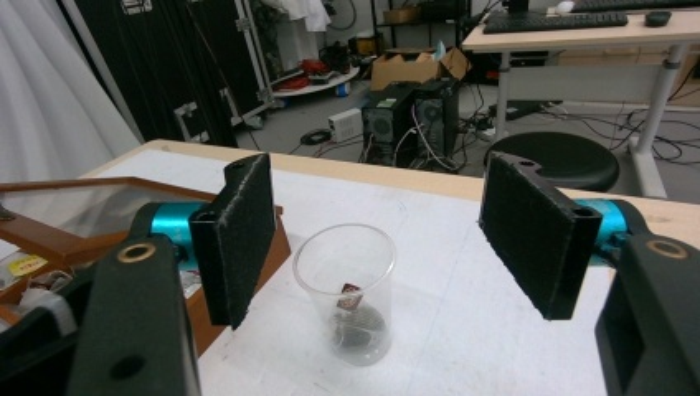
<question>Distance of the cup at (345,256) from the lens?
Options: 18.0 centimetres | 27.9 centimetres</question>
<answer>27.9 centimetres</answer>
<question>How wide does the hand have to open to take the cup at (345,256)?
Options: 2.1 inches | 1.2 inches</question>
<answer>2.1 inches</answer>
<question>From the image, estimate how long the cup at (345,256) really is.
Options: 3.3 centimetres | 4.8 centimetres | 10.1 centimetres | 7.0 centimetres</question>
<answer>10.1 centimetres</answer>
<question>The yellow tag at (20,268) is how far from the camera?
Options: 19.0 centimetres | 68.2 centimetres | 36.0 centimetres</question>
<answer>36.0 centimetres</answer>
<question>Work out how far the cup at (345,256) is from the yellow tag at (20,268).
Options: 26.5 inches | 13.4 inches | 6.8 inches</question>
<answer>13.4 inches</answer>
